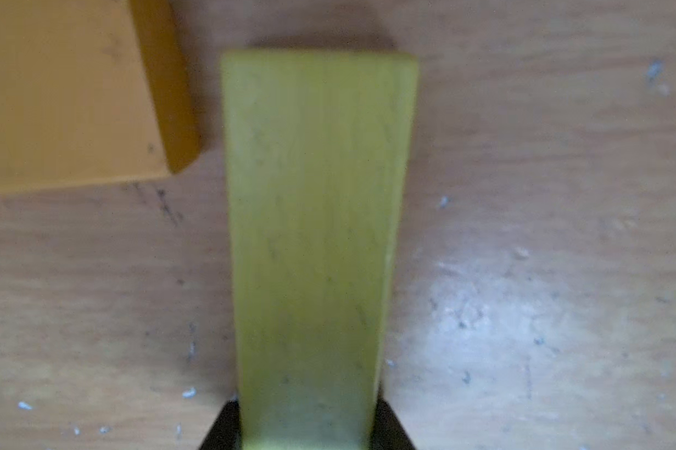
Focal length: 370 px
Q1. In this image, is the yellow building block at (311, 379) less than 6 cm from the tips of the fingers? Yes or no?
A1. yes

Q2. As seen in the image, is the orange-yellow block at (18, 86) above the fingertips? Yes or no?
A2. yes

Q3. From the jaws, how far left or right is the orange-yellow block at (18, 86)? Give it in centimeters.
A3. 4.4 left

